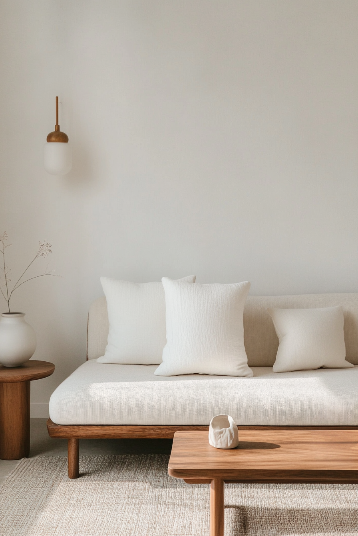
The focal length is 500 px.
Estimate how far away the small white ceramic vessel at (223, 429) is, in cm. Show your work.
Edge pixels: (223, 414), (223, 448)
Real span ≈ 12.6 cm
Span in the image = 448 − 414 = 34 px
Distance = focal length × real span ÷ span in the image = 500 × 12.6 ÷ 34 = 185.3 cm
